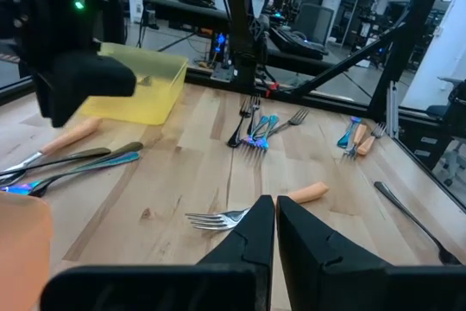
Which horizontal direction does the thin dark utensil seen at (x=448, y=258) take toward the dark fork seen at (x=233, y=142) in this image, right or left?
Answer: Left
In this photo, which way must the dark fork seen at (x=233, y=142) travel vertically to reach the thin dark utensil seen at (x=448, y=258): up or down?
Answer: Down
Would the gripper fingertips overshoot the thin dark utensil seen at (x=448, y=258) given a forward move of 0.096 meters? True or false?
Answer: False
